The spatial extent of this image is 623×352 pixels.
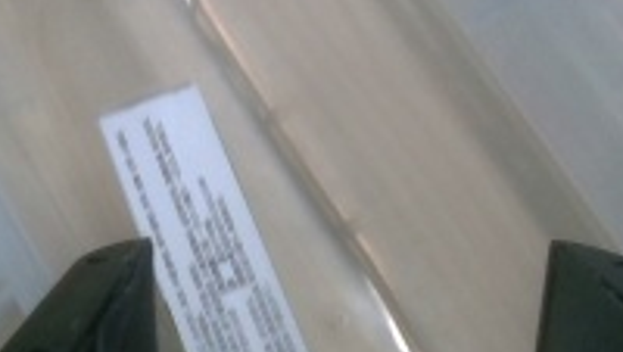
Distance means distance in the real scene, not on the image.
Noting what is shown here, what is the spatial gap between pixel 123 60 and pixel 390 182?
0.391ft

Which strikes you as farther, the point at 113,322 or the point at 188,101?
the point at 188,101

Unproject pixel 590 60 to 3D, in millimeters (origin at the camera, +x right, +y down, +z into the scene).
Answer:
(118, -48, 297)

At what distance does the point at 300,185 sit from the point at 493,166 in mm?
79

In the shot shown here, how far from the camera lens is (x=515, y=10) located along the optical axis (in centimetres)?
30.1

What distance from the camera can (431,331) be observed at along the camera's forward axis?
255 millimetres

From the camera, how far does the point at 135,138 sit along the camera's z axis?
168 millimetres

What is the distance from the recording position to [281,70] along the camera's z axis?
283 mm

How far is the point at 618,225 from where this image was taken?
0.275 metres

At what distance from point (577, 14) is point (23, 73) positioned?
9.24 inches

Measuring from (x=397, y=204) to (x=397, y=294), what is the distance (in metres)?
0.036

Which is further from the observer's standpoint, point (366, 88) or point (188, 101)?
point (366, 88)

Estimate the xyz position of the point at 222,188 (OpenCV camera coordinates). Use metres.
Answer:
(-0.022, 0.003, 0.167)

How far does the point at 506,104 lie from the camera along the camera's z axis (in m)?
0.288

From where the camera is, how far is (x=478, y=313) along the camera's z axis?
259mm

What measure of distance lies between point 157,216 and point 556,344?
3.87 inches

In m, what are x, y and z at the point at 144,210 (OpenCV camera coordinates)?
(-0.041, 0.008, 0.164)

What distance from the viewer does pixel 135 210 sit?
164mm

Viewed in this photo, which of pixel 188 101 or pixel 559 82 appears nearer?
pixel 188 101

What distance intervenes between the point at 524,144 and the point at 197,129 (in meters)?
0.161

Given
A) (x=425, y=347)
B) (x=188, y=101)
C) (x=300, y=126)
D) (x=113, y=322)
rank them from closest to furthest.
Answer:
(x=113, y=322)
(x=188, y=101)
(x=425, y=347)
(x=300, y=126)

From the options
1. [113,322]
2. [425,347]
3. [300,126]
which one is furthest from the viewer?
[300,126]

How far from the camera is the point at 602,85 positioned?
29.4cm
